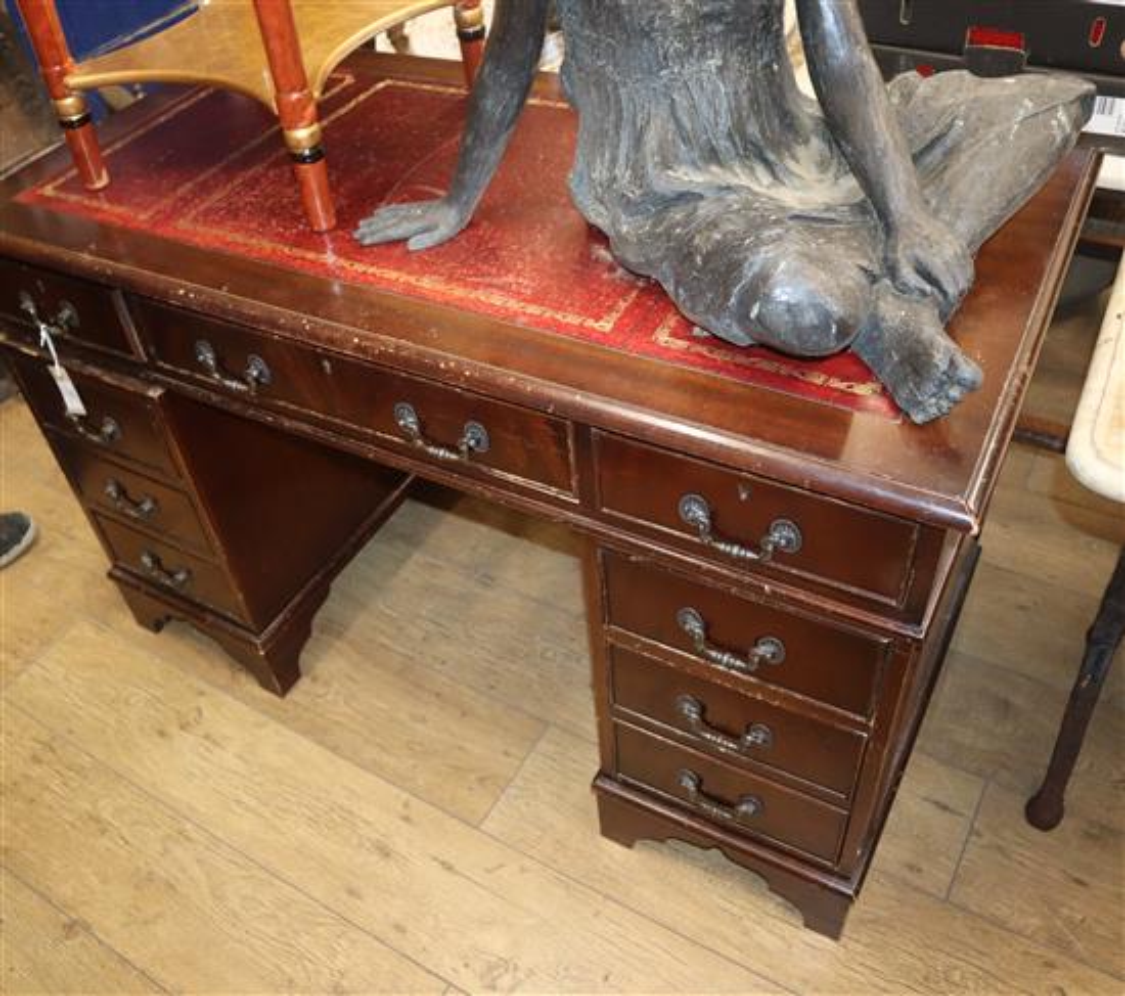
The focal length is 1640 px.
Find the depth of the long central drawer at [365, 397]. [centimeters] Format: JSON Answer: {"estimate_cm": 168.3}
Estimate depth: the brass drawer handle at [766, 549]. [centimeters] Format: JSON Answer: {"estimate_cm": 151.8}
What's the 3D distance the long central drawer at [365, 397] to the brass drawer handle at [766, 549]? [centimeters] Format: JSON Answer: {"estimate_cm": 44.9}
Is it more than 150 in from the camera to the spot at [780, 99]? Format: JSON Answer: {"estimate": false}
